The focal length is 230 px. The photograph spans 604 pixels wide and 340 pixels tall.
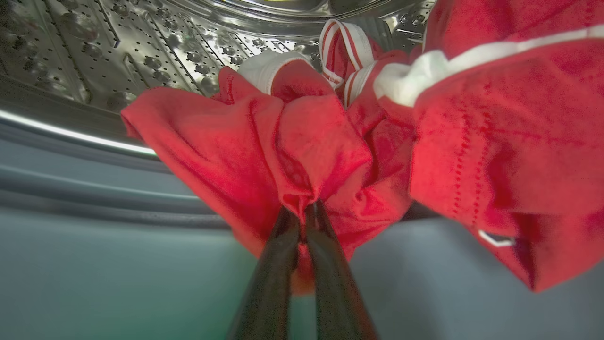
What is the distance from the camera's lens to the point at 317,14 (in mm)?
312

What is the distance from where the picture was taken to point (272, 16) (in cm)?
31.0
